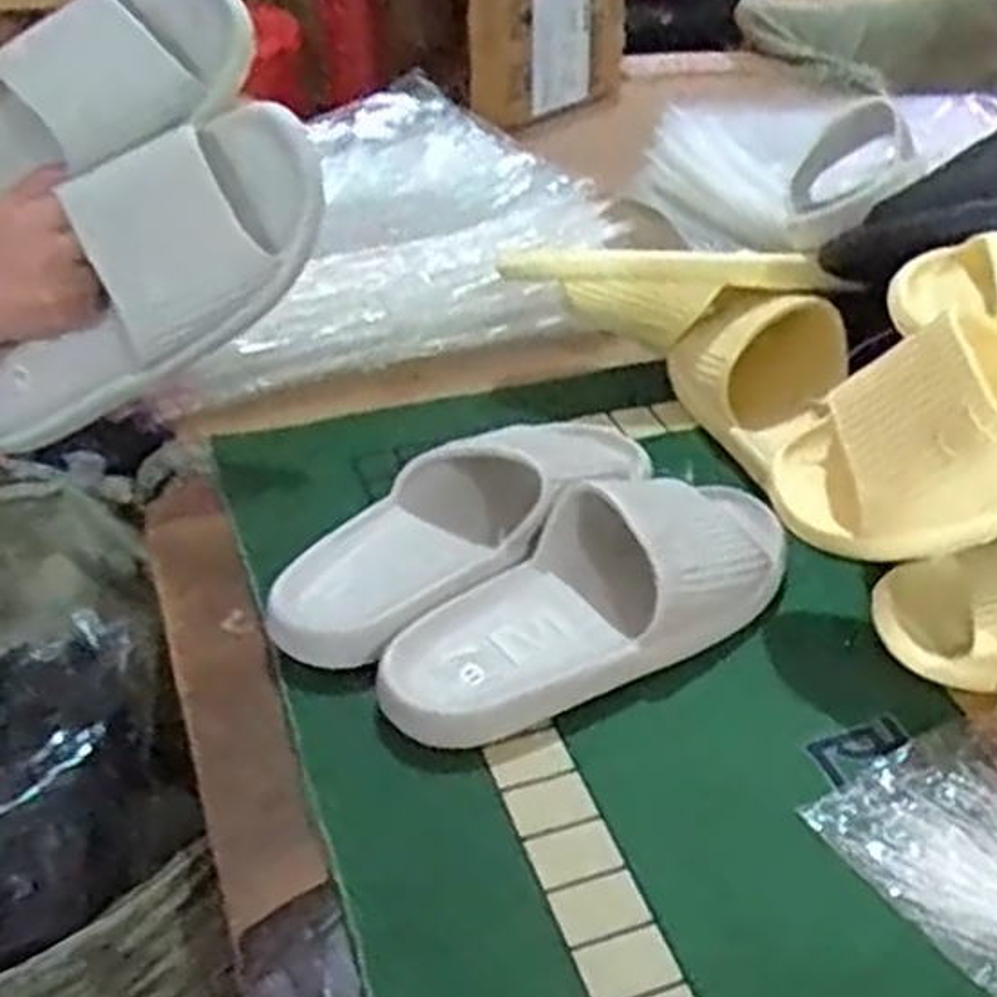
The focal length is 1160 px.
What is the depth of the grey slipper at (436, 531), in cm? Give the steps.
Opposite edges: (275, 645), (603, 424)
True size across the line of sight ~ 23.2 cm
Apparent size = sqrt((603 - 275)**2 + (645 - 424)**2) = 396 px
Depth = focal length * true size / apparent size = 1160 * 23.2 / 396 = 68.0 cm
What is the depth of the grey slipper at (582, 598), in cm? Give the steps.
Opposite edges: (377, 700), (780, 521)
True size across the line of sight ~ 24.0 cm
Apparent size = sqrt((780 - 377)**2 + (700 - 521)**2) = 441 px
Depth = focal length * true size / apparent size = 1160 * 24.0 / 441 = 63.1 cm
